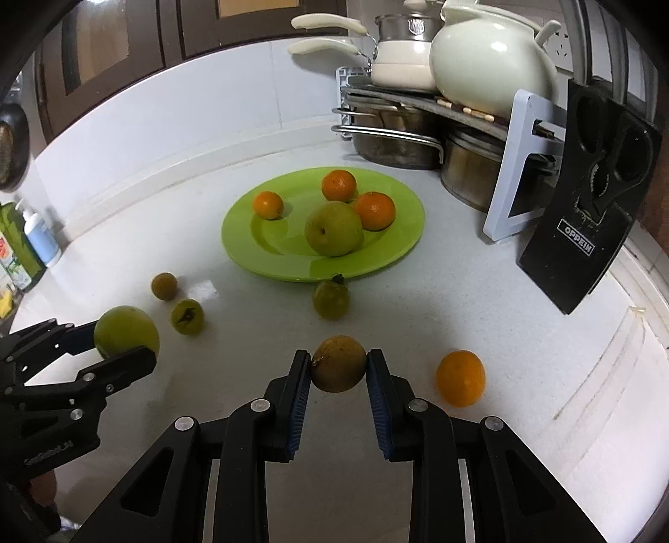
the large green apple at (x=333, y=230) - width: 47 mm
true distance the orange at (x=460, y=372) to the large green apple at (x=333, y=230): 142 mm
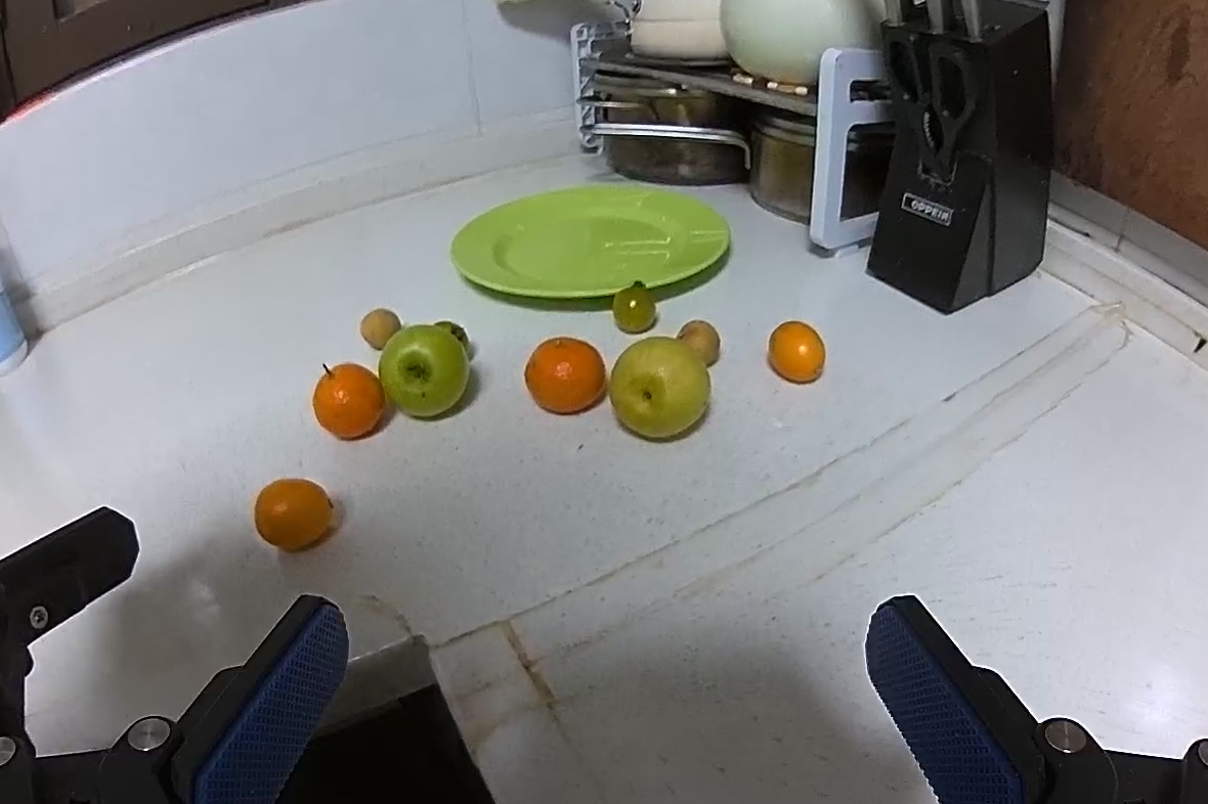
the green apple at (x=658, y=378) - width: 49 mm
true distance the green apple at (x=658, y=378) to the dish rack at (x=852, y=97): 301 mm
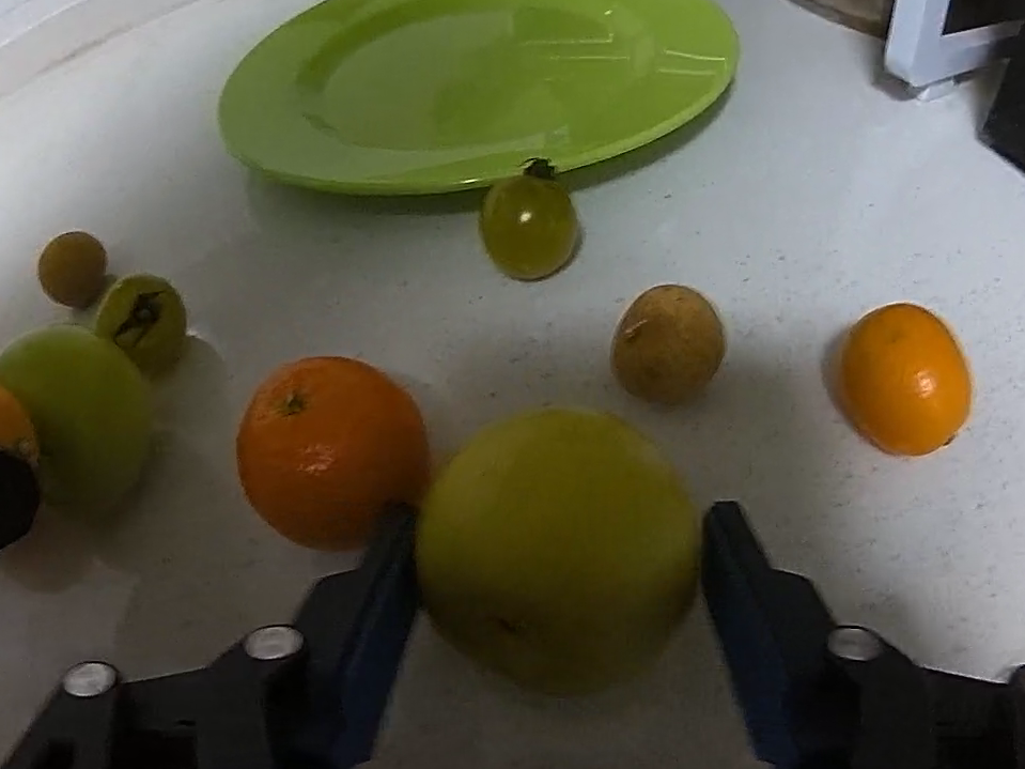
true distance the yellow-green fruit at (x=556, y=537) to the smaller orange fruit at (x=901, y=372): 87 mm
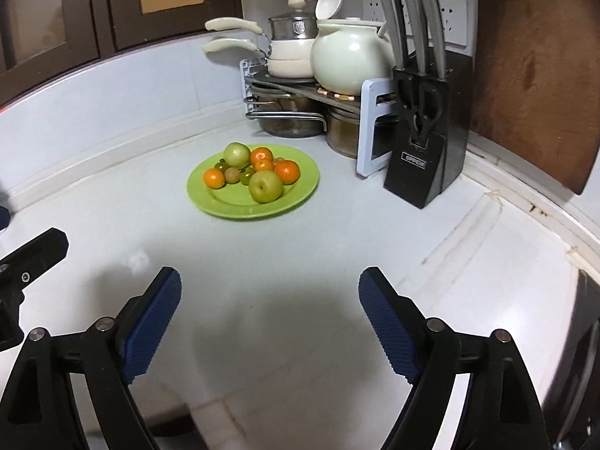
true distance the black knife block at (x=420, y=171) to the white pot at (x=351, y=55): 204 mm
